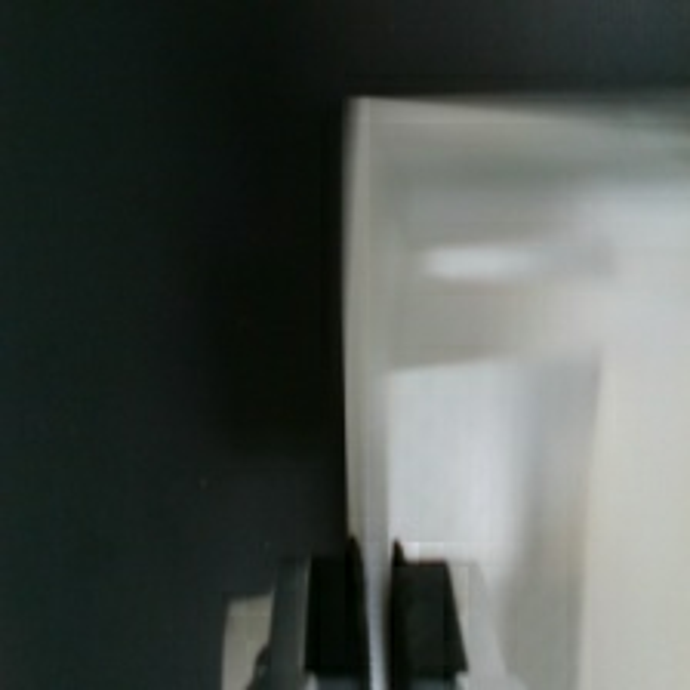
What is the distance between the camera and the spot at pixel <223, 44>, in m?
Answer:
0.10 metres
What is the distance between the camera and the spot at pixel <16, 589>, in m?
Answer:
0.12 metres
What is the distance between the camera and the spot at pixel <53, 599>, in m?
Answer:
0.12 metres
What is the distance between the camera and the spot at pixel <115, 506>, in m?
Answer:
0.12 metres
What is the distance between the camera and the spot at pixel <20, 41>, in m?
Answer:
0.10 metres
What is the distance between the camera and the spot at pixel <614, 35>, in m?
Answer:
0.11 metres
